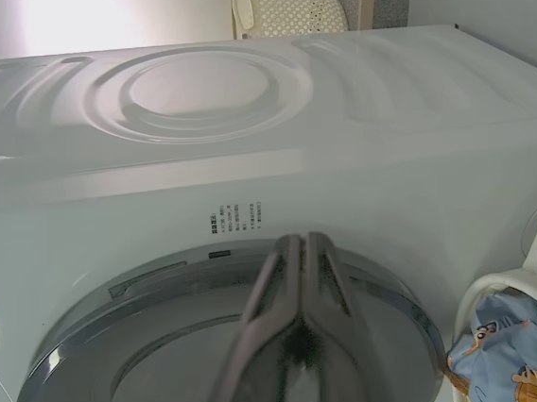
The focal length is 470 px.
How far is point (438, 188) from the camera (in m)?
0.468
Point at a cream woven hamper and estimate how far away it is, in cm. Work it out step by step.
Position in the image: (287, 12)
Edge pixels: (232, 11), (343, 11)
Size in the image = 343 - 232 = 111 px
Real size ≈ 26.1 cm
Depth = focal length × real size / size in the image = 470 × 26.1 / 111 = 110.5 cm
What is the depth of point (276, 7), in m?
1.034
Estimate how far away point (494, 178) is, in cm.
47.9
